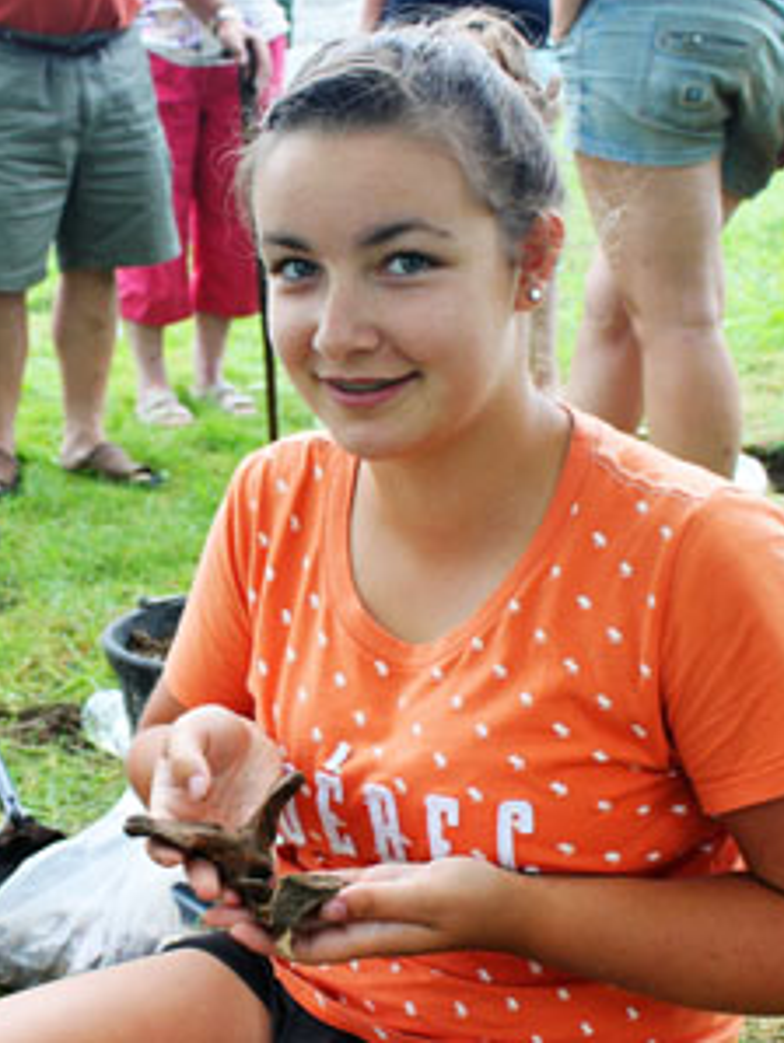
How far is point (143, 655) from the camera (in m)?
2.74
